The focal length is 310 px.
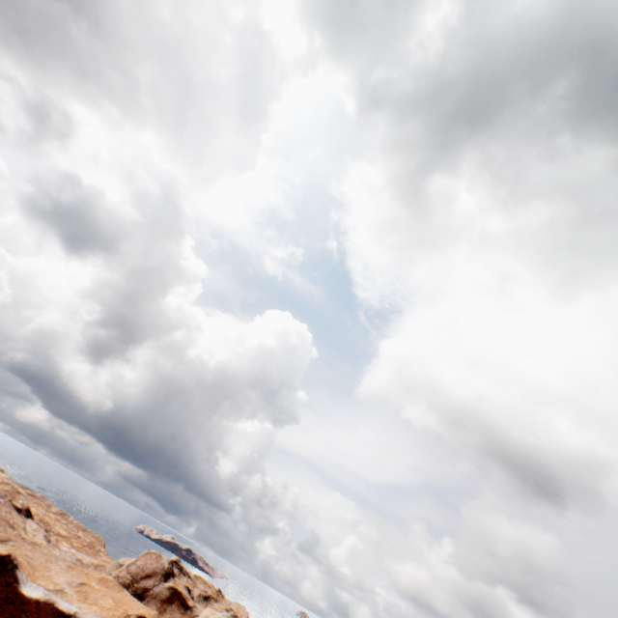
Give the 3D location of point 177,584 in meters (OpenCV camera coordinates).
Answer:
(-17.05, 35.66, 39.97)

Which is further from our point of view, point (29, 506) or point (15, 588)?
point (29, 506)

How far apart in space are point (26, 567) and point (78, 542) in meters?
32.9

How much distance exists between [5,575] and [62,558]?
1094 centimetres

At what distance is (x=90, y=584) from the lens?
2516 cm

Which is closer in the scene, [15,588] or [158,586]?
[15,588]

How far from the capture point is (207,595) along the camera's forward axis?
51031mm

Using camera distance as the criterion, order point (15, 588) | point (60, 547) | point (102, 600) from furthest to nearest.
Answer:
point (60, 547) → point (102, 600) → point (15, 588)

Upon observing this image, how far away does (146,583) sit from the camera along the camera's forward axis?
3812 centimetres

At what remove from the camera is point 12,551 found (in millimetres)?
19797

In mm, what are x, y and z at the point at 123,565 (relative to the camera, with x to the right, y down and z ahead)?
(-24495, 33784, 40719)

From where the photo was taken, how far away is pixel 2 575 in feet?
62.9

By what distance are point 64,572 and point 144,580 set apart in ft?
57.7

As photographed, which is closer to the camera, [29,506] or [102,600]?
[102,600]

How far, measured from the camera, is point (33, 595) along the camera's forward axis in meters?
19.4

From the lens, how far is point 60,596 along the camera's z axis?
21.6m

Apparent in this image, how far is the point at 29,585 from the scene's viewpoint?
19.8 m

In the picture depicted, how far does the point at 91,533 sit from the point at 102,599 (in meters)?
35.3

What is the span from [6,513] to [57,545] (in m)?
6.73

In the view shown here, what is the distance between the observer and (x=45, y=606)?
761 inches

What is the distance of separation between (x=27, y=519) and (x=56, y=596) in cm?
1341

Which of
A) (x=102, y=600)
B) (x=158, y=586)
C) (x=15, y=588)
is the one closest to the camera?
(x=15, y=588)

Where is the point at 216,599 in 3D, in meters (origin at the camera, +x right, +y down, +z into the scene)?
(-15.58, 49.04, 52.22)
